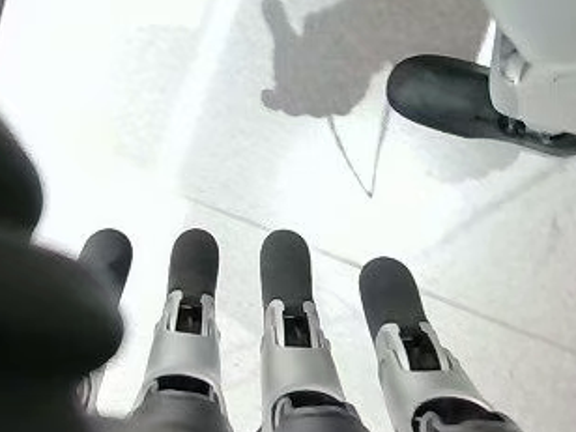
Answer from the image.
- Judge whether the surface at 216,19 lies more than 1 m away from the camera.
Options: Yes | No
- No
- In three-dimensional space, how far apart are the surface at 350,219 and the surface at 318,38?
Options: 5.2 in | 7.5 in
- 7.5 in
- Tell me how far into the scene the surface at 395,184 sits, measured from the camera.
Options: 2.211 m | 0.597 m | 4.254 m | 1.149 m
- 0.597 m
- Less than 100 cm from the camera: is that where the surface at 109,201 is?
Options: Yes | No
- Yes
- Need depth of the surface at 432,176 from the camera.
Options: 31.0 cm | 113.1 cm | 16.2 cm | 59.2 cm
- 59.2 cm
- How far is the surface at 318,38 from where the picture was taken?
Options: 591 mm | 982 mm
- 591 mm
